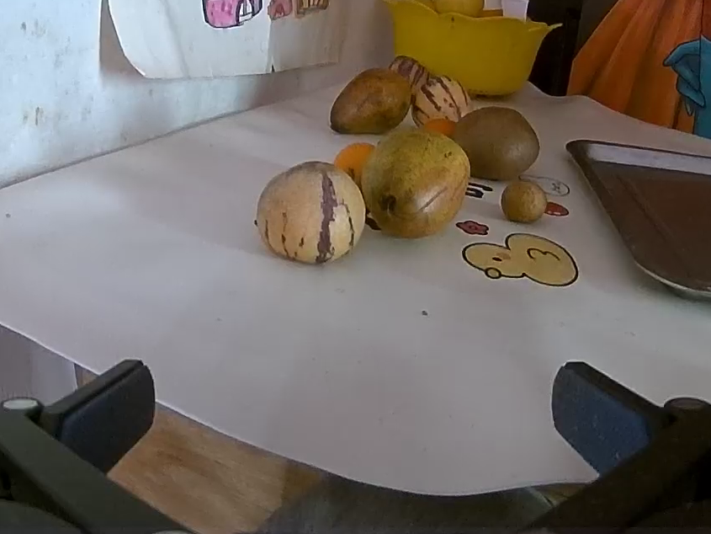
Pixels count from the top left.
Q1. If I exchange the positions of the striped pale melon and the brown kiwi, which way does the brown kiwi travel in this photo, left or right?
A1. left

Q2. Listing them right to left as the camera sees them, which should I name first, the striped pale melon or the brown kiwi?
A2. the brown kiwi

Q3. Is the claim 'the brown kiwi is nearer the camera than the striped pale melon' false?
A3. yes

